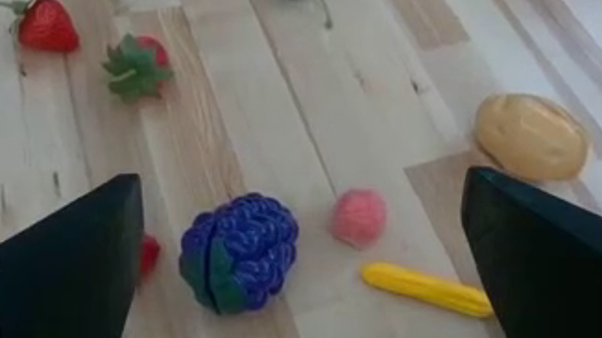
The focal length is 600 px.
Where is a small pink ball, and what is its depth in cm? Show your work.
Location: (361, 209)
Endpoints: (346, 243), (373, 190)
Span in pixels = sqrt((373 - 346)^2 + (243 - 190)^2) = 59 px
True span: about 2.9 cm
Distance from the camera = focal length * true span / span in pixels = 600 * 2.9 / 59 = 29.5 cm
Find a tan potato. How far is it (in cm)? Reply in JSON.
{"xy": [529, 133], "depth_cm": 31.4}
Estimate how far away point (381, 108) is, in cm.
35.4
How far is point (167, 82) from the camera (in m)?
0.348
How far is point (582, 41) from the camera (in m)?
0.405
